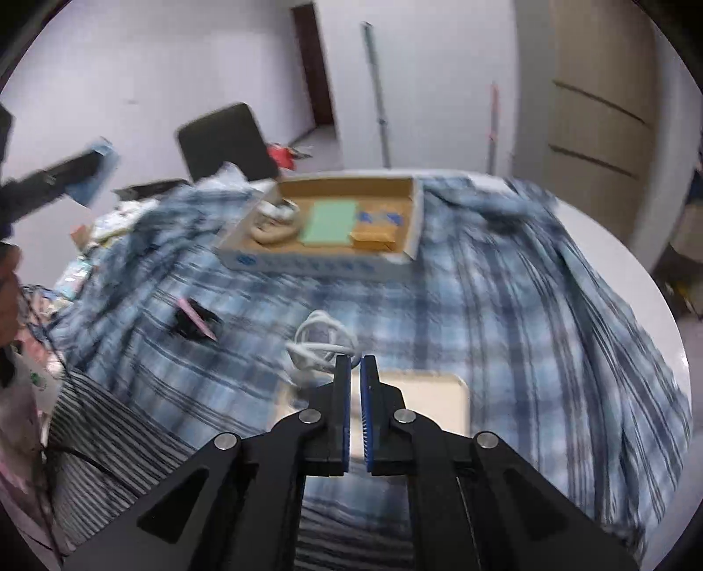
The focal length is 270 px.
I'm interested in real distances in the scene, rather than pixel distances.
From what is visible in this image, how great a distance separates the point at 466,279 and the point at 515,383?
0.399ft

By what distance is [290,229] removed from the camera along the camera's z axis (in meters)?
0.346

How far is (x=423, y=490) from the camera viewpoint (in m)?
0.048

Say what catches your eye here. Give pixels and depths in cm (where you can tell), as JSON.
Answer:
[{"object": "beige phone case", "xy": [440, 395], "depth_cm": 19.1}, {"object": "gold cigarette pack", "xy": [378, 231], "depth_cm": 30.4}, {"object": "coiled white cable", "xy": [323, 345]}, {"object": "green card", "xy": [332, 222], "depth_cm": 35.9}, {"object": "plaid shirt", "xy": [527, 308], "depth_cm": 23.4}]

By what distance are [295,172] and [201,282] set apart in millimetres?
2433

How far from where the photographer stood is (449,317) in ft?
0.799

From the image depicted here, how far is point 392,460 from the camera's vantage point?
6.4 cm

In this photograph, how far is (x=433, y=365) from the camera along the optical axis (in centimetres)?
21.3

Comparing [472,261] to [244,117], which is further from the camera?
[244,117]

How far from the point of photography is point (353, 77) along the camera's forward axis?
3.347 ft

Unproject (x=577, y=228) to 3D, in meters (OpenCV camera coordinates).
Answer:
(0.372, -0.106, 0.314)

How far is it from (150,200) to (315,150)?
9.068 ft

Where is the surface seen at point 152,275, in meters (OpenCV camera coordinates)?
(-0.298, -0.027, 0.327)

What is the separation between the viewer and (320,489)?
155 millimetres

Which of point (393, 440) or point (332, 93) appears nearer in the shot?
point (393, 440)

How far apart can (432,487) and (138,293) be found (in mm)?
419

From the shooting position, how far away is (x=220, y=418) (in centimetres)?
19.8

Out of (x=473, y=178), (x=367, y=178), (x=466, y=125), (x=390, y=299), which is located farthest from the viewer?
(x=466, y=125)
